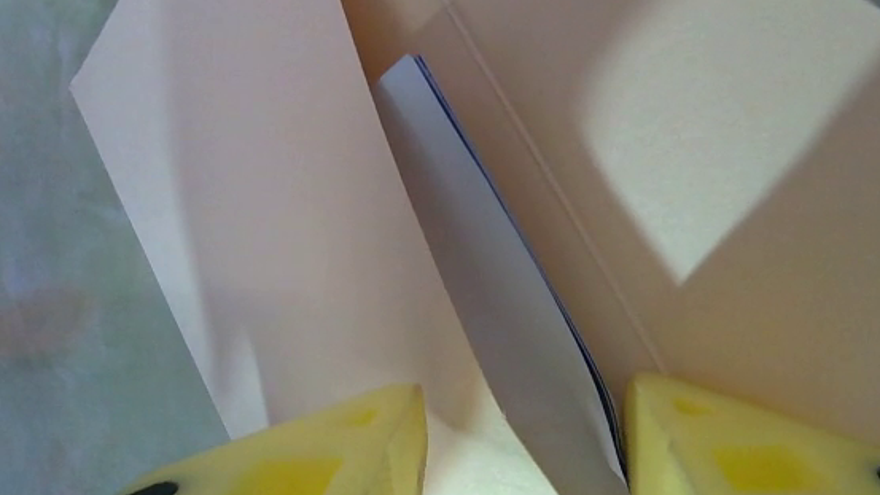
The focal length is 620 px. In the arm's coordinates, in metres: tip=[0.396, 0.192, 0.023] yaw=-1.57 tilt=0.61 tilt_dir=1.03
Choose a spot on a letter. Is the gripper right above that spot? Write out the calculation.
Letter: at (476, 261)
Spot straight below the gripper: (543, 392)
Offset right in the image: about -0.011 m
Offset up in the image: about 0.020 m
Image right, in the arm's axes = (cos(yaw), sin(yaw)) = (cos(-1.57), sin(-1.57)) = (0.001, -1.000)
Image up, in the arm's axes = (-sin(yaw), cos(yaw)) = (1.000, 0.001)
Move = offset right * image right + offset up * image up = -0.011 * (0.001, -1.000) + 0.020 * (1.000, 0.001) = (0.020, 0.011) m
Goal = tip + move = (0.396, 0.192) + (0.020, 0.011) = (0.416, 0.203) m
Length of the move = sqrt(0.020^2 + 0.011^2) = 0.023 m
Lined up (within 0.02 m)? 0.023 >= 0.02, so no
